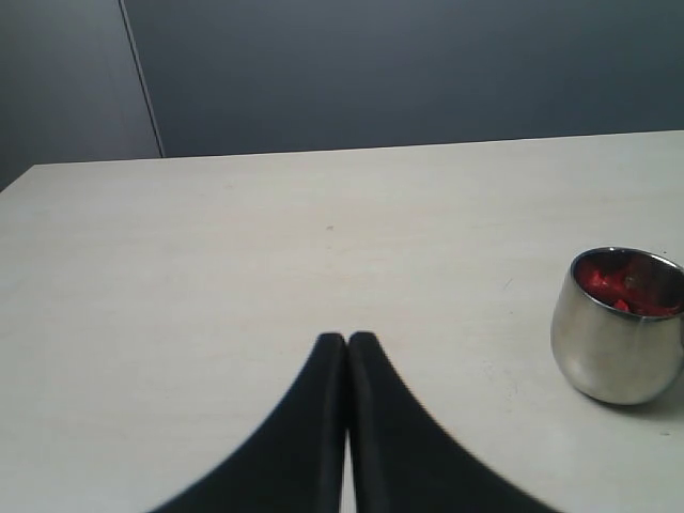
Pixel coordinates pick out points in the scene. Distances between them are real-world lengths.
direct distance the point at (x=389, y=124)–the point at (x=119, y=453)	30in
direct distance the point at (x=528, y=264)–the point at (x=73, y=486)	15in
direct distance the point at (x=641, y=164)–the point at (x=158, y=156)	32in
